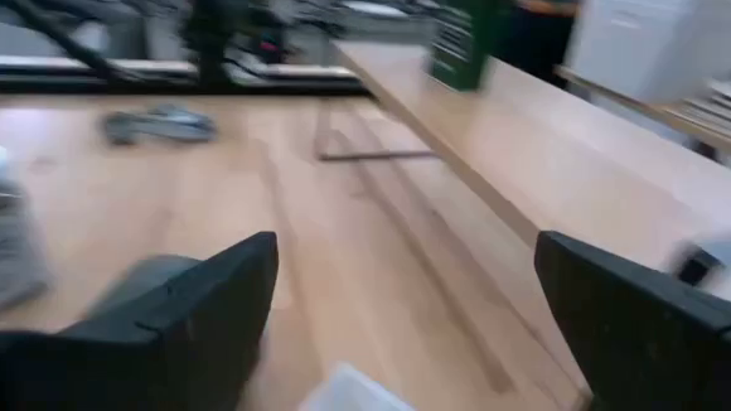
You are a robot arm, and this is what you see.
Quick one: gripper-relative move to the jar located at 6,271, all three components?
Left: 243 mm / down: 89 mm / forward: 129 mm.
